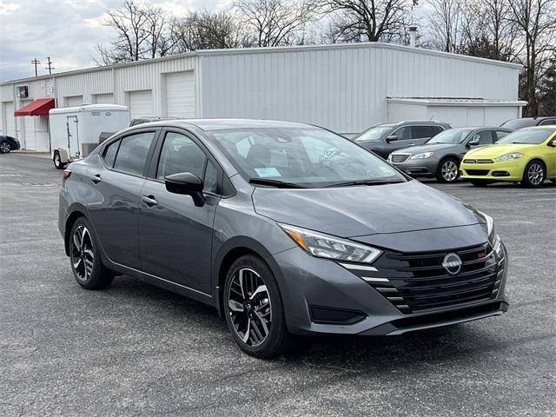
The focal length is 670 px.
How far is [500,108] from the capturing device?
98.1 ft

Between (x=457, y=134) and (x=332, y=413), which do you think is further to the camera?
(x=457, y=134)

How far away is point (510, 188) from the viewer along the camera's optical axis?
1575cm

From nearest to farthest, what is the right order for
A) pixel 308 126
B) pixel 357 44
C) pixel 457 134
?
1. pixel 308 126
2. pixel 457 134
3. pixel 357 44

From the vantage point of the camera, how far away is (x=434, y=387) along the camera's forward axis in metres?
3.84

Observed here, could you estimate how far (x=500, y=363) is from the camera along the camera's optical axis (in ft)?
13.9

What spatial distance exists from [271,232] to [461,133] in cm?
1583

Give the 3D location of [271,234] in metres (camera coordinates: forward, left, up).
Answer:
(4.13, 0.04, -0.16)

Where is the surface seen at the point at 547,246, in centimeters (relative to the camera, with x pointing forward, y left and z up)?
(825, -331, -46)

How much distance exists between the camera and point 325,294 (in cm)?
387

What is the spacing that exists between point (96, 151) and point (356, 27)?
47.3m

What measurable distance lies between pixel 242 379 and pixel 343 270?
2.93ft

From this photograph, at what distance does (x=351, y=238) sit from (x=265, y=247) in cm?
55

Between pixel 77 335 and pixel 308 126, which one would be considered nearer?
pixel 77 335

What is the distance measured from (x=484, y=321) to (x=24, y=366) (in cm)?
329

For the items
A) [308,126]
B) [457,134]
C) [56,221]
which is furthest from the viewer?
[457,134]

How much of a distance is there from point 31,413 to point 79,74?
3629 centimetres

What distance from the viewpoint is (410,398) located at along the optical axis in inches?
146

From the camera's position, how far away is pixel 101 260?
6.05 m

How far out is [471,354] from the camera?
440cm

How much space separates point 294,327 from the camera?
401cm

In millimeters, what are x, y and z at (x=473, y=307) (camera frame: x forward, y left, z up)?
(4133, -1198, -606)
